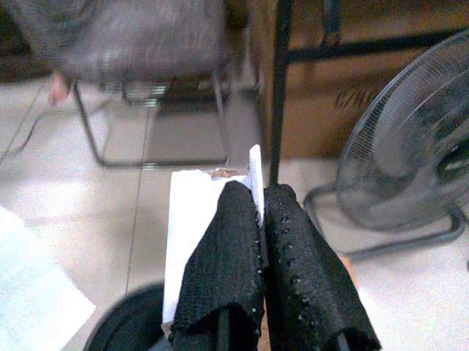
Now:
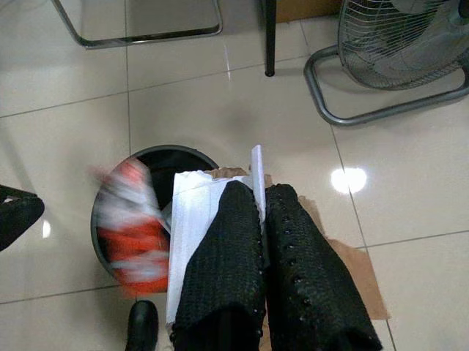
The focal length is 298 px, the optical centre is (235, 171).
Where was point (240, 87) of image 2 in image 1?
hidden
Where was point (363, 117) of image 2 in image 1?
[360, 253]
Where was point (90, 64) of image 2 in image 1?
[105, 184]
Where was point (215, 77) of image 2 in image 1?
hidden
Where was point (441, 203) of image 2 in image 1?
out of view
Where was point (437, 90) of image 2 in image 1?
[427, 231]
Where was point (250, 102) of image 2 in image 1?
hidden
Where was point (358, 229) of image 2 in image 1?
out of view
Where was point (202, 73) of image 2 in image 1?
hidden
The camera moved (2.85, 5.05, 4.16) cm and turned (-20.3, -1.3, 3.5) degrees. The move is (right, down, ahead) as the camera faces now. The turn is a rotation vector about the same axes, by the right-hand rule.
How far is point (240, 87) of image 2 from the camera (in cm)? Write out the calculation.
Same point in image 1: hidden, so can't triangulate
Depth ≈ 83.9 cm
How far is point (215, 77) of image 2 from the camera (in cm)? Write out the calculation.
Same point in image 1: hidden, so can't triangulate
Depth ≈ 85.8 cm
